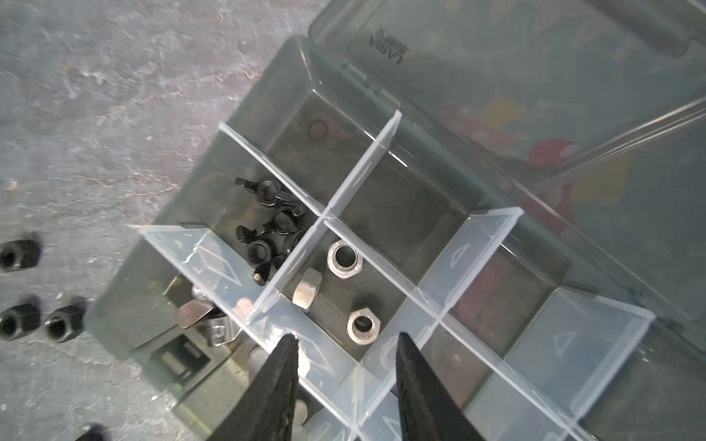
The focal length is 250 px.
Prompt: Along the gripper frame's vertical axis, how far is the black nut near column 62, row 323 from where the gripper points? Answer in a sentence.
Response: It's 6.4 cm down in the gripper's frame.

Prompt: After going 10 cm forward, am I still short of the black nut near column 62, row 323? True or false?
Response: false

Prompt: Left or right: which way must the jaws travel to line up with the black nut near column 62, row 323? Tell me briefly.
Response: Left for the black nut near column 62, row 323.

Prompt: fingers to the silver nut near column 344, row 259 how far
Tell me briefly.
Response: About 8.6 cm from the silver nut near column 344, row 259.

